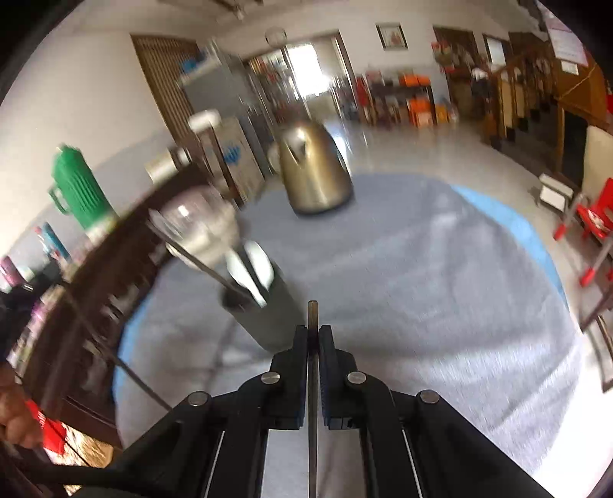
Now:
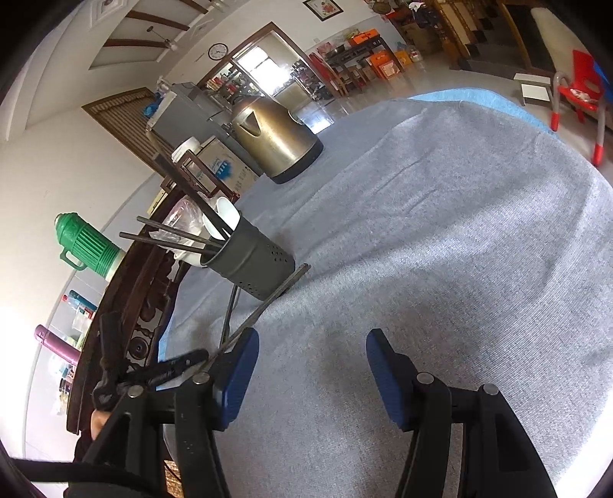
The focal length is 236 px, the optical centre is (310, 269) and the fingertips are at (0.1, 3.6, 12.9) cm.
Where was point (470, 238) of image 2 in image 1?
[465, 370]
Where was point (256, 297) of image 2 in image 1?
[258, 343]
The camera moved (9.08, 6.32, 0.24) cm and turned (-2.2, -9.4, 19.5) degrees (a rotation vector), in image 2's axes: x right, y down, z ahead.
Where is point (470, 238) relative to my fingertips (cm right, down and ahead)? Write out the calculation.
In image 1: (465, 370)
Lens distortion: too large to triangulate
Depth: about 17.5 cm
Right of the camera: about 14.3 cm
Down from the camera: about -2.8 cm
Offset = (right, down, depth) - fingertips = (14.3, -2.8, 17.5) - (0.1, 3.6, 12.9) = (14.2, -6.4, 4.6) cm
Would closing now pinch that exact spot? no
